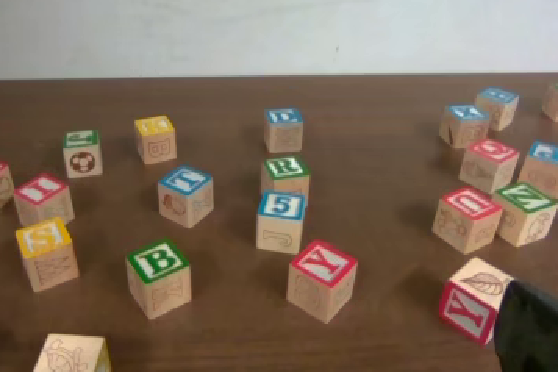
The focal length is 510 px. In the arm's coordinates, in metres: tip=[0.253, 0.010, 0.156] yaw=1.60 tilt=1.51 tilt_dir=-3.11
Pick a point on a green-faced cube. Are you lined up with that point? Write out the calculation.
Green-faced cube: at (157, 261)
Going straight down, the gripper lands: below the image
Error right in the image: about -0.035 m
Error up in the image: about 0.162 m
Image right, in the arm's axes = (cos(yaw), sin(yaw)) = (cos(1.60), sin(1.60)) = (-0.029, 1.000)
Image up, in the arm's axes = (-sin(yaw), cos(yaw)) = (-1.000, -0.029)
Move = error right * image right + error up * image up = -0.035 * (-0.029, 1.000) + 0.162 * (-1.000, -0.029) = (-0.161, -0.040) m
Goal = tip + move = (0.253, 0.010) + (-0.161, -0.040) = (0.092, -0.030) m
Distance to move = sqrt((-0.161)^2 + (-0.040)^2) = 0.166 m
Lined up (within 0.02 m)? 0.166 >= 0.02, so no
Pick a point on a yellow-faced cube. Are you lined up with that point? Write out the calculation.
Yellow-faced cube: at (153, 128)
Going straight down, the gripper lands: below the image
Error right in the image: about -0.054 m
Error up in the image: about 0.328 m
Image right, in the arm's axes = (cos(yaw), sin(yaw)) = (cos(1.60), sin(1.60)) = (-0.029, 1.000)
Image up, in the arm's axes = (-sin(yaw), cos(yaw)) = (-1.000, -0.029)
Move = error right * image right + error up * image up = -0.054 * (-0.029, 1.000) + 0.328 * (-1.000, -0.029) = (-0.326, -0.064) m
Goal = tip + move = (0.253, 0.010) + (-0.326, -0.064) = (-0.073, -0.054) m
Distance to move = sqrt((-0.326)^2 + (-0.064)^2) = 0.332 m
Lined up (within 0.02 m)? 0.332 >= 0.02, so no
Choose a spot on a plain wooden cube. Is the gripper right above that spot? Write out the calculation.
Plain wooden cube: at (74, 369)
Going straight down, the gripper lands: below the image
Error right in the image: about -0.067 m
Error up in the image: about 0.089 m
Image right, in the arm's axes = (cos(yaw), sin(yaw)) = (cos(1.60), sin(1.60)) = (-0.029, 1.000)
Image up, in the arm's axes = (-sin(yaw), cos(yaw)) = (-1.000, -0.029)
Move = error right * image right + error up * image up = -0.067 * (-0.029, 1.000) + 0.089 * (-1.000, -0.029) = (-0.087, -0.070) m
Goal = tip + move = (0.253, 0.010) + (-0.087, -0.070) = (0.166, -0.060) m
Distance to move = sqrt((-0.087)^2 + (-0.070)^2) = 0.112 m
Lined up (within 0.02 m)? 0.112 >= 0.02, so no
